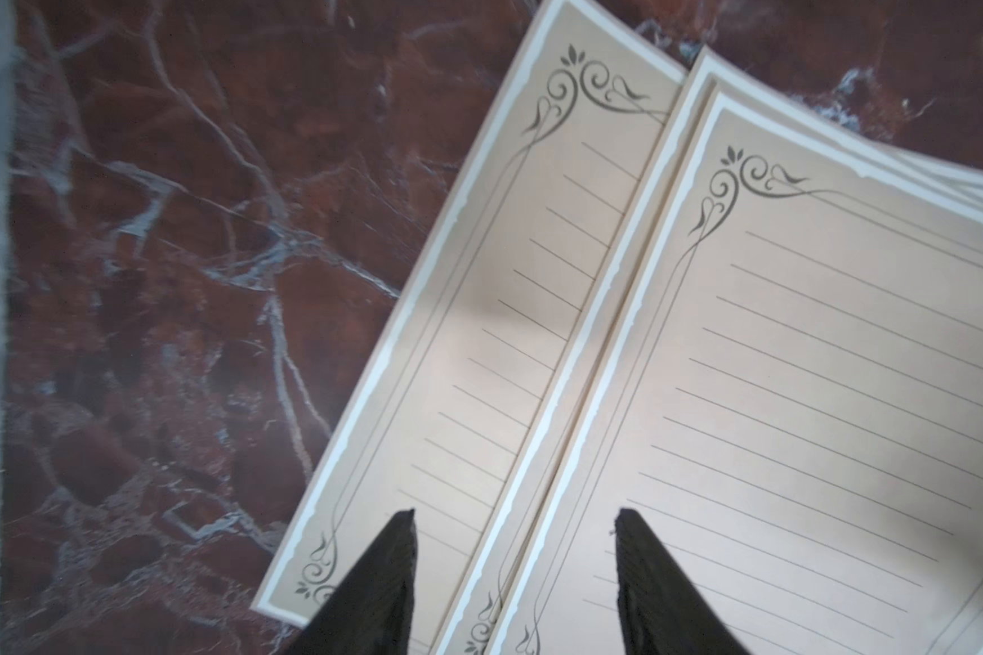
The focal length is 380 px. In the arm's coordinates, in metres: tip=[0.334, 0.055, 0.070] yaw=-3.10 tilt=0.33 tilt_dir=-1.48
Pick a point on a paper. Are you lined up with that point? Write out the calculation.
Paper: at (816, 417)
Going straight down, the gripper lands at: (518, 429)
Offset right in the image ≈ 0.116 m
Offset up in the image ≈ 0.005 m
Image right, in the arm's axes = (cos(yaw), sin(yaw)) = (cos(-3.10), sin(-3.10)) = (-0.999, -0.042)
Image up, in the arm's axes = (-sin(yaw), cos(yaw)) = (0.042, -0.999)
Move = offset right × image right + offset up × image up = 0.116 × (-0.999, -0.042) + 0.005 × (0.042, -0.999) = (-0.116, -0.010) m
Target = tip + move = (0.334, 0.055) + (-0.116, -0.010) = (0.218, 0.045) m
Distance to move = √((-0.116)² + (-0.010)²) = 0.116 m
Lined up (within 0.02 m)? 0.116 ≥ 0.02, so no
